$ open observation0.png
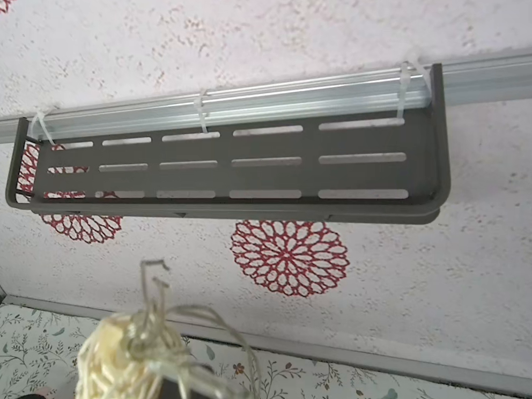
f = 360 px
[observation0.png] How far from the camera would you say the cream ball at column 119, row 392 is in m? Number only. 0.103
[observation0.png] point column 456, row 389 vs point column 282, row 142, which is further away point column 456, row 389
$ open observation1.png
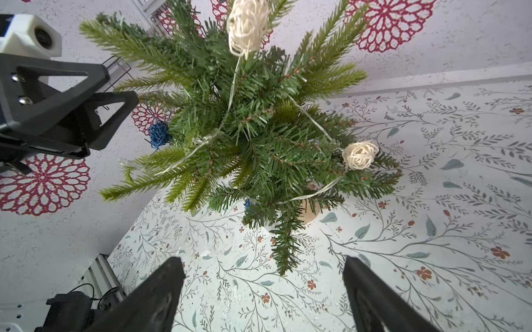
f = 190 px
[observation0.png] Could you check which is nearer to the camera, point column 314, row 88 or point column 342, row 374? point column 314, row 88
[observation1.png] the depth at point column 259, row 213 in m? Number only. 0.190
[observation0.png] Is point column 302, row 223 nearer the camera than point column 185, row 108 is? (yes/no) no
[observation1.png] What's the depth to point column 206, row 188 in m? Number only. 0.200
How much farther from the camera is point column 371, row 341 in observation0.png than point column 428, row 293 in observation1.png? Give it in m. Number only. 0.374
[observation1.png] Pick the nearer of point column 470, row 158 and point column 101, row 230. point column 470, row 158
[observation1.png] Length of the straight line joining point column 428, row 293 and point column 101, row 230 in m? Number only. 0.925
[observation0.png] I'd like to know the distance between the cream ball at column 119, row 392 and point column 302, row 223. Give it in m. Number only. 0.427
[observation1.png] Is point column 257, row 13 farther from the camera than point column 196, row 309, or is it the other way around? point column 196, row 309
